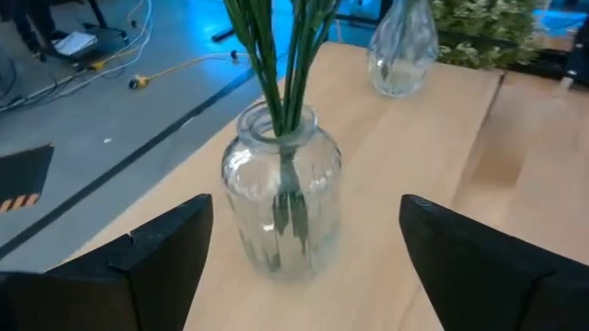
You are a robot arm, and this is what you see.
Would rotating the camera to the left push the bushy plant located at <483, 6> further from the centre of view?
yes
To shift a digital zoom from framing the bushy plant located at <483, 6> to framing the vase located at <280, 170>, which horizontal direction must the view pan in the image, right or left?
left
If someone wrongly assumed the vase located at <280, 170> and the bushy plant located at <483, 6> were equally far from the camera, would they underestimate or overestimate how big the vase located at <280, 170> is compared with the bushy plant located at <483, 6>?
overestimate
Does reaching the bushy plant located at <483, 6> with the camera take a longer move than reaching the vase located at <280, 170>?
yes
